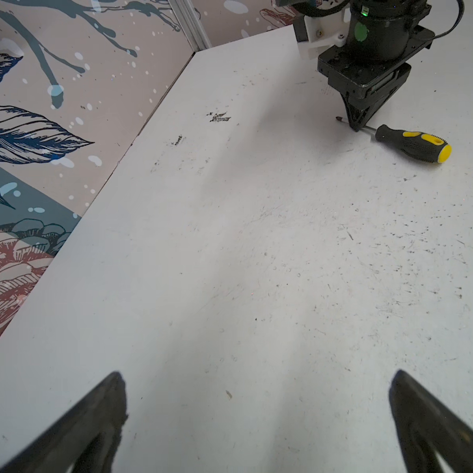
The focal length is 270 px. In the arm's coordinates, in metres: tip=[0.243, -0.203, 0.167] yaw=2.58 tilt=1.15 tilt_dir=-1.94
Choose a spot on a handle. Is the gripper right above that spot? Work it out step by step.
Handle: at (414, 143)
Spot straight below the gripper: (331, 417)
Gap right in the picture ≈ 0.138 m
Gap up in the picture ≈ 0.228 m
Picture right, in the arm's axes = (cos(yaw), sin(yaw)) = (cos(2.58), sin(2.58)) = (-0.846, 0.533)
Picture up, in the arm's axes = (-sin(yaw), cos(yaw)) = (-0.533, -0.846)
Move = gap right × picture right + gap up × picture up = 0.138 × (-0.846, 0.533) + 0.228 × (-0.533, -0.846) = (-0.238, -0.119) m
Target = tip + move = (0.243, -0.203) + (-0.238, -0.119) = (0.005, -0.322) m
Distance to move = √((-0.238)² + (-0.119)²) = 0.266 m
Lined up (within 0.02 m)? 0.266 ≥ 0.02, so no
